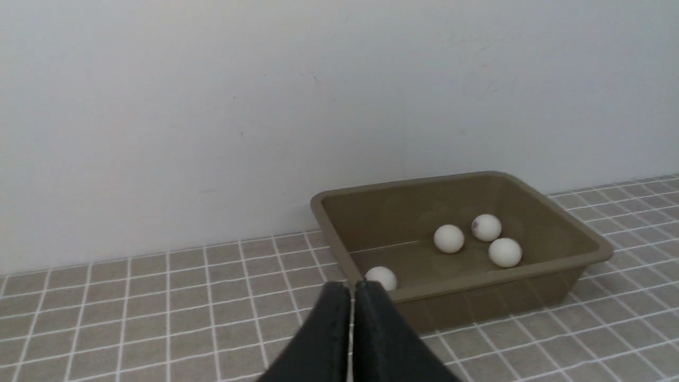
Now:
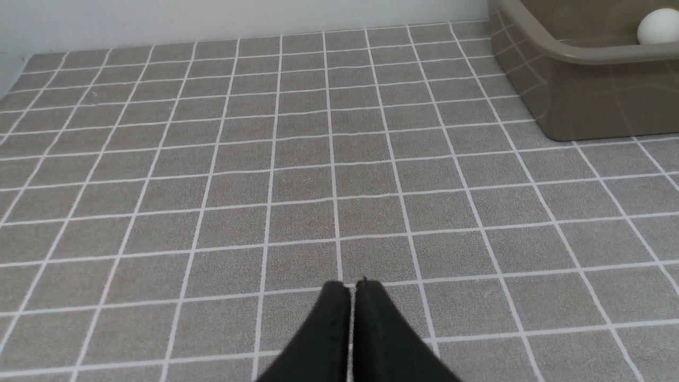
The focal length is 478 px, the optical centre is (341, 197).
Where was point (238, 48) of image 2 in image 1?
[129, 268]
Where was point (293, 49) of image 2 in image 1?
[178, 266]
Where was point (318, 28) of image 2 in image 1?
[199, 244]
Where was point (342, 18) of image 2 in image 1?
[220, 235]
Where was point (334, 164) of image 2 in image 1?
out of view
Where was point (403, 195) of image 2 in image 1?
out of view
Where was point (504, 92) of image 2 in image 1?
hidden
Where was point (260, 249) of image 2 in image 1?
out of view
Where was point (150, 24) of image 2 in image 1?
[46, 255]
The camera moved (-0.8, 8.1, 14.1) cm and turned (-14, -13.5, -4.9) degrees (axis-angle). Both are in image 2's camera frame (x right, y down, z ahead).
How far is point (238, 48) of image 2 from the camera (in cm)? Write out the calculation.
Match in image 1: (129, 268)
Lens distortion: small
Without the rotation = (129, 268) rotated by (14, 13.5, 4.9) degrees = (254, 137)
Parallax in y = 137 − 48 = 89 px
Pixels from centre = 137 − 197 = -60 px
Depth = (focal length × move down − pixels from centre × move ahead) ÷ parallax = (478 × 8.1 − (-60) × 14.1) ÷ 89 = (3871.8 − (-846)) ÷ 89 = 4717.8 ÷ 89 = 53.0 cm
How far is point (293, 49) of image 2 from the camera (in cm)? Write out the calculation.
Match in image 1: (178, 266)
Lens distortion: small
Without the rotation = (178, 266) rotated by (14, 13.5, 4.9) degrees = (297, 139)
Parallax in y = 139 − 49 = 90 px
Pixels from centre = 139 − 197 = -58 px
Depth = (focal length × move down − pixels from centre × move ahead) ÷ parallax = (478 × 8.1 − (-58) × 14.1) ÷ 90 = (3871.8 − (-817.8)) ÷ 90 = 4689.6 ÷ 90 = 52.1 cm
